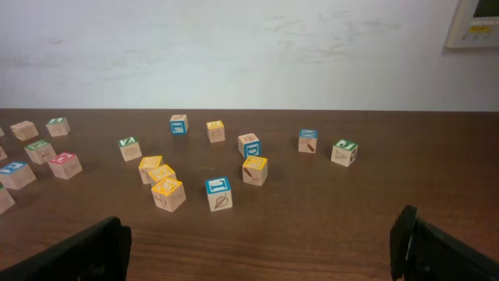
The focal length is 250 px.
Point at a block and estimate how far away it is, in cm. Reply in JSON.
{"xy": [219, 192], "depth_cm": 32.5}
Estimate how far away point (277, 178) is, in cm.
39.5
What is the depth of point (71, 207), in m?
0.354
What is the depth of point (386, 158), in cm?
43.5
